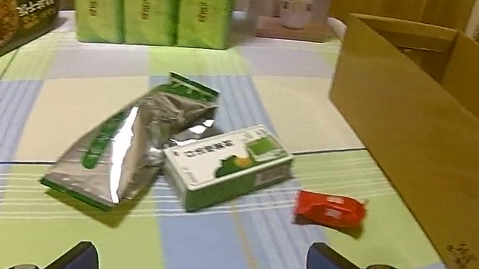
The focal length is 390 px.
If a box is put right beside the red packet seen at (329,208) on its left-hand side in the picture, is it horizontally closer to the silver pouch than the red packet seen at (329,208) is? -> yes
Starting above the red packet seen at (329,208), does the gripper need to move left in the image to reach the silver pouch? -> yes
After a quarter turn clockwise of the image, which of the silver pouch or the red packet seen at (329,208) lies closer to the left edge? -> the red packet
